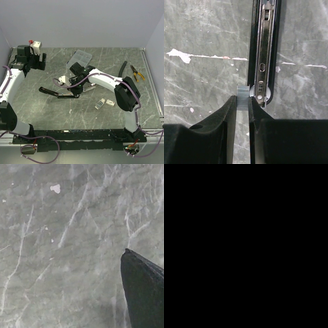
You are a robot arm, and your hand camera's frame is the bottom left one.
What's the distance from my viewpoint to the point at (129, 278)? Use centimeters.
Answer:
13.7
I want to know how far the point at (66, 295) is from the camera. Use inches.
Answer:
13.7
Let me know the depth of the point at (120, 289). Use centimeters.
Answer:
35.1
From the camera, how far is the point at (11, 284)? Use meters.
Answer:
0.345
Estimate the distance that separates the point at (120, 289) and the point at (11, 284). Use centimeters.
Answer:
12.7
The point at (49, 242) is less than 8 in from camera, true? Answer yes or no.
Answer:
No
